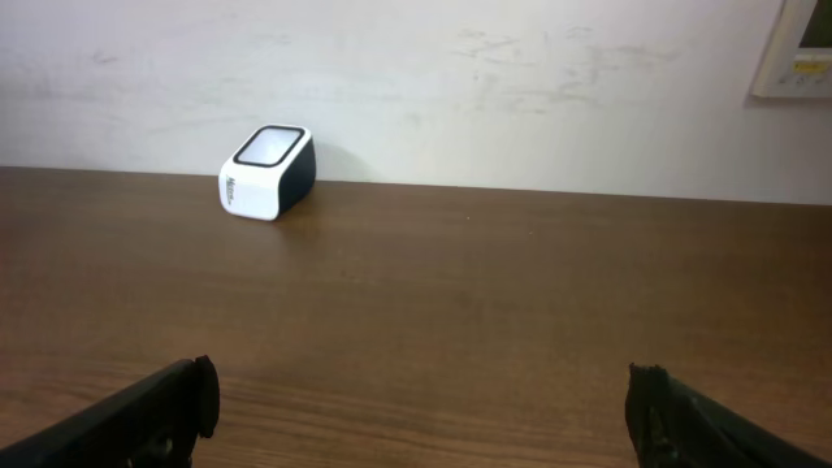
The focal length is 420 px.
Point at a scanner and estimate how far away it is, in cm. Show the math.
Pixel: (268, 172)
Edges: (220, 172), (315, 172)
Span in pixels = 315 - 220 = 95 px
True span ≈ 12.5 cm
Distance from the camera = focal length × true span / span in pixels = 420 × 12.5 / 95 = 55.3 cm
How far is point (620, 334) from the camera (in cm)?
35.3
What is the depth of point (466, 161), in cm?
61.3
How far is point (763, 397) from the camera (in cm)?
29.7
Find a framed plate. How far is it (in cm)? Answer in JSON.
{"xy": [796, 52], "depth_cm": 48.4}
